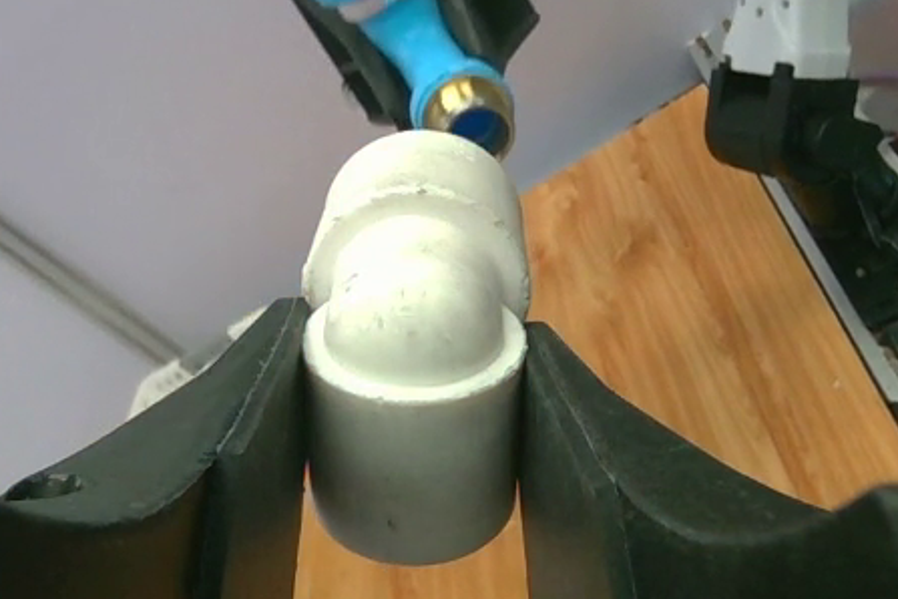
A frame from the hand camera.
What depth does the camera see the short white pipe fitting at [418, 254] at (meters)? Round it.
approx. 0.12 meters

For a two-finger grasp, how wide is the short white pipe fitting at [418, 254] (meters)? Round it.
approx. 0.03 meters

